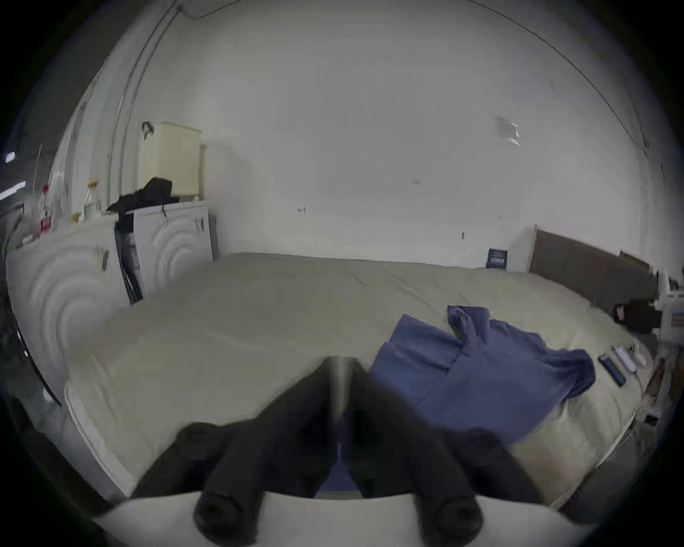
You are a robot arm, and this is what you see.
- At what distance from the camera does the spot at pixel 332,317 appear?
- About 52.1 centimeters
- please estimate depth for the spot at pixel 258,386
- About 29.6 centimeters
- Seen from the camera, which is farther off, the spot at pixel 223,200 or the spot at pixel 492,274?
- The spot at pixel 223,200
- What's the z-distance of the spot at pixel 170,202 from the camera?
- About 74.6 centimeters
- How far does the spot at pixel 501,240 lie from the point of view of this shot?
- About 106.8 centimeters
